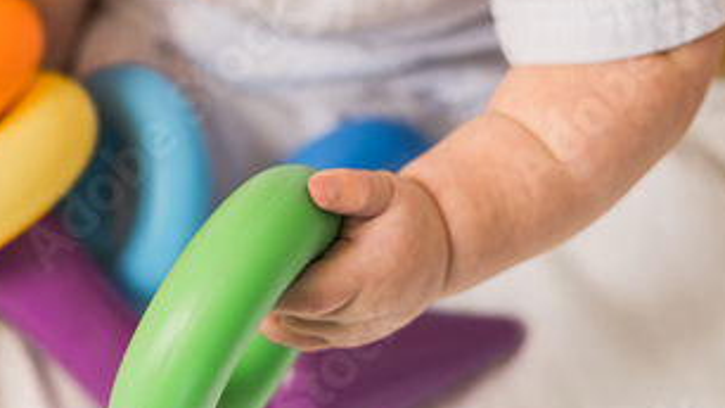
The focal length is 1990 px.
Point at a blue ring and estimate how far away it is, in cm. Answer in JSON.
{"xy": [145, 188], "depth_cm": 64.8}
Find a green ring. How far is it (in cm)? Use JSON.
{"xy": [216, 330], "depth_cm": 50.5}
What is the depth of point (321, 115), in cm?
69.8
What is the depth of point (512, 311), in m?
0.667
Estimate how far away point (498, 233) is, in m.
0.571
